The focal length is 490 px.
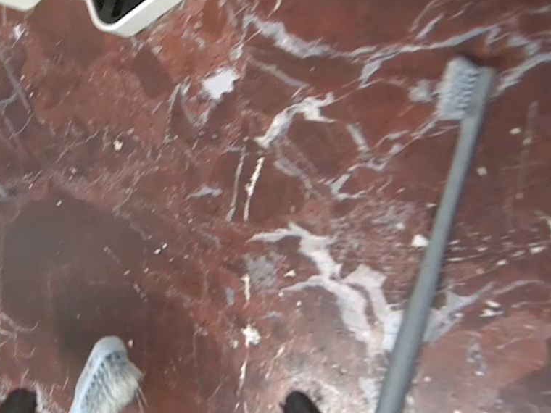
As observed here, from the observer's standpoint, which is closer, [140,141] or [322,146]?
[322,146]

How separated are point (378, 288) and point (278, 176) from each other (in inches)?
2.55

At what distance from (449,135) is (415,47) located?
0.038 meters

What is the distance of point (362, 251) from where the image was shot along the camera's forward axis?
9.72 inches

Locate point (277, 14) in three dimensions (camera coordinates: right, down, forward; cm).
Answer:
(0.0, -9.1, 24.7)

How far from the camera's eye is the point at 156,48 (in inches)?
10.78

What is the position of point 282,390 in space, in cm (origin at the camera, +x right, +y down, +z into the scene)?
(0.0, 8.4, 26.9)

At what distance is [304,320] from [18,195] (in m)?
0.218

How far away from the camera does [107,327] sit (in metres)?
0.309

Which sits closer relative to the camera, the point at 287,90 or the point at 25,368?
the point at 287,90

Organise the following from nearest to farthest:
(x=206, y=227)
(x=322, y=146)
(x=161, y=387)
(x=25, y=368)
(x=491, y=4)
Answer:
(x=491, y=4)
(x=322, y=146)
(x=206, y=227)
(x=161, y=387)
(x=25, y=368)

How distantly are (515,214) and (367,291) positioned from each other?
0.217 feet

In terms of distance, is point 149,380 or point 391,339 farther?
point 149,380

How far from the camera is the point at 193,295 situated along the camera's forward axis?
0.282 metres

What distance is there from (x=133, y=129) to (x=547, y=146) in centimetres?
20.0

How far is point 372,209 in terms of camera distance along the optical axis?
24.3 cm

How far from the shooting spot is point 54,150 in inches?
12.31

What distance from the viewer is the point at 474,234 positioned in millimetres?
230

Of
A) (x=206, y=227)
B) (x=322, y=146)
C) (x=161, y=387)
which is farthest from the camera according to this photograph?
(x=161, y=387)

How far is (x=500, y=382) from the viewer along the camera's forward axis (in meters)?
0.234

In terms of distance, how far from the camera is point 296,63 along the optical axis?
0.246m

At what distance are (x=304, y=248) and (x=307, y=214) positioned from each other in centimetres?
1.5

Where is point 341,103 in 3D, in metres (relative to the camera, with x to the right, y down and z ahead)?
(0.029, -0.046, 0.241)
